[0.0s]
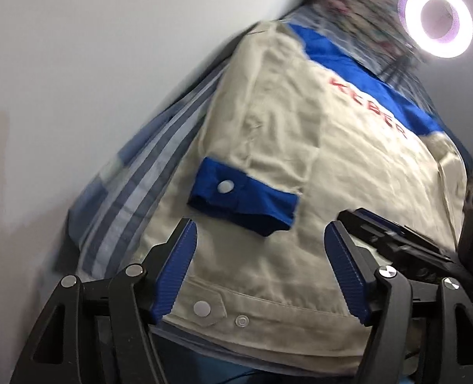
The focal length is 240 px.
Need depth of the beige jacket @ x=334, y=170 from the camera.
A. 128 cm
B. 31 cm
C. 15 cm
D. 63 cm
B.
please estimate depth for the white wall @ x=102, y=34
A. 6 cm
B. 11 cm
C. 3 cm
B.
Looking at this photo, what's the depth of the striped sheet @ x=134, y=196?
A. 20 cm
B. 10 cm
A.
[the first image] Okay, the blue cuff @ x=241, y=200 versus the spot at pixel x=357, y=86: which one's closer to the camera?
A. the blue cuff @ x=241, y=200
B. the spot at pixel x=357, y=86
A.
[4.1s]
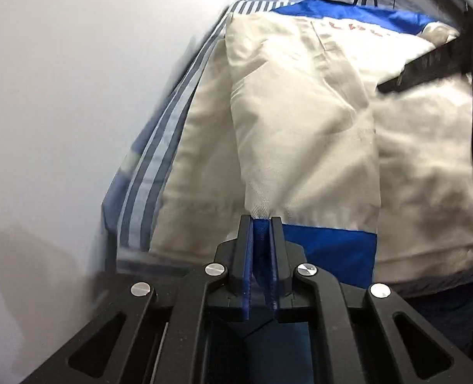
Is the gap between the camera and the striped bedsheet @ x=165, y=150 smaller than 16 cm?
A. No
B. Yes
A.
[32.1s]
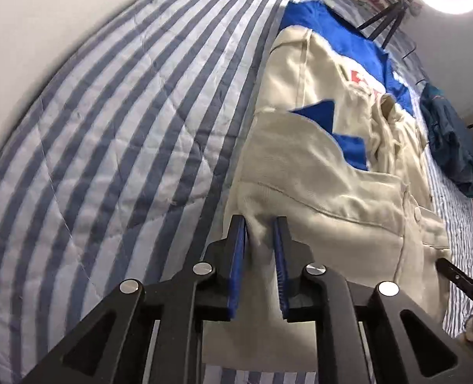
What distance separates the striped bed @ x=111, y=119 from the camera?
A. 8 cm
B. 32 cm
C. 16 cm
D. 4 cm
C.
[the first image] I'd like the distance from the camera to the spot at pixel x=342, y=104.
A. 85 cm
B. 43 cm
B.
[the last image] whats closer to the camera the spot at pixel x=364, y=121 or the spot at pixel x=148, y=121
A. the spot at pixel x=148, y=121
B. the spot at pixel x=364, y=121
A.
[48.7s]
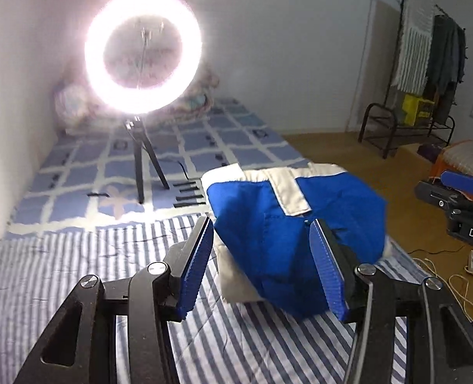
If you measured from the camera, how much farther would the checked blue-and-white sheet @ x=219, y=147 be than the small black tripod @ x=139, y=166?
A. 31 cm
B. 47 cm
A.
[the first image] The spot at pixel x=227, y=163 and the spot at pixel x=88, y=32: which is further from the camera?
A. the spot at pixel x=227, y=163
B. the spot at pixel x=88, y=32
A.
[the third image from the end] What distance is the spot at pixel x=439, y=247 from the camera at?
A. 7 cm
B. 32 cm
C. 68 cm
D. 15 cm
D.
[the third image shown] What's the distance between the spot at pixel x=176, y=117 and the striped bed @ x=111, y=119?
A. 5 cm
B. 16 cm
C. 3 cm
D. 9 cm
A.
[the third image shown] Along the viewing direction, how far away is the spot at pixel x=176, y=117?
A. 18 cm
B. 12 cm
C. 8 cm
A.
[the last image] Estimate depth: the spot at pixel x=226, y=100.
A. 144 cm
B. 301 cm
A.
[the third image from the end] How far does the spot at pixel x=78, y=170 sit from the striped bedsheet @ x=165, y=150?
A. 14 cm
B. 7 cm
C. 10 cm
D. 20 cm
C.
